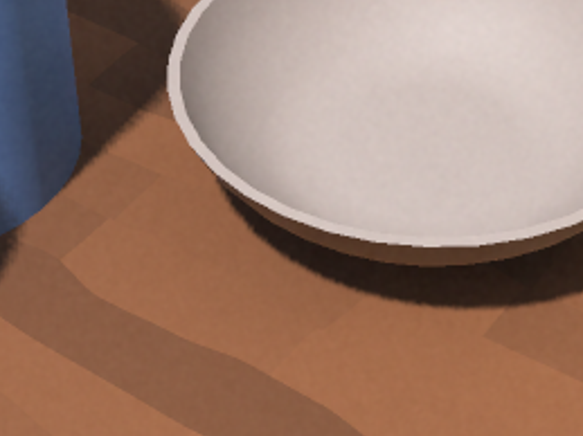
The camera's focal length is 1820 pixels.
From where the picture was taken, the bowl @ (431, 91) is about 0.49 metres away.
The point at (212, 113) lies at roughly 0.46 metres from the camera.
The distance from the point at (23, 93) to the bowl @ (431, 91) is 0.11 metres.
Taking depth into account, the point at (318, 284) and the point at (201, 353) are 0.04 metres apart.
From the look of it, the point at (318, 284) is 0.44 metres from the camera.
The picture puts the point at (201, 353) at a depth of 0.42 metres.
